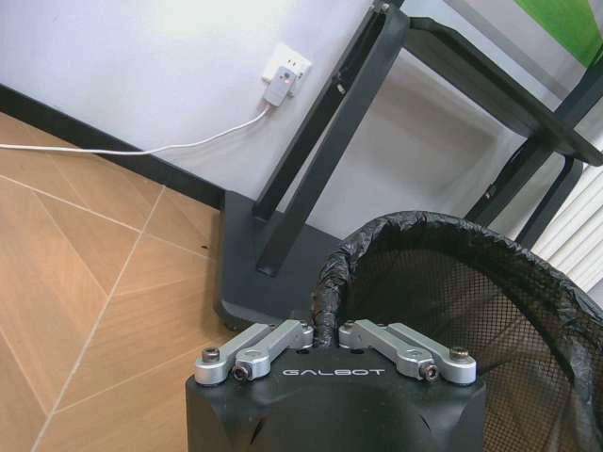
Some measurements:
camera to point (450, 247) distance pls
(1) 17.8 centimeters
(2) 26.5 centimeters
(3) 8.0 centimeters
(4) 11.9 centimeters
2
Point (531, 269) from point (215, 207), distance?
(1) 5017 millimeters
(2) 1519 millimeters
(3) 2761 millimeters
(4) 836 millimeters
4
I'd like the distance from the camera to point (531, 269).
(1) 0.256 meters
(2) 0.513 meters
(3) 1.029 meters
1
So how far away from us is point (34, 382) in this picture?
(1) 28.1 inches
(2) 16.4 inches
2
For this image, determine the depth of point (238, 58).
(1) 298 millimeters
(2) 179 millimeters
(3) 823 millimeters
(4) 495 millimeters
3
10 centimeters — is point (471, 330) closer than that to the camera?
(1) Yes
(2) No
2
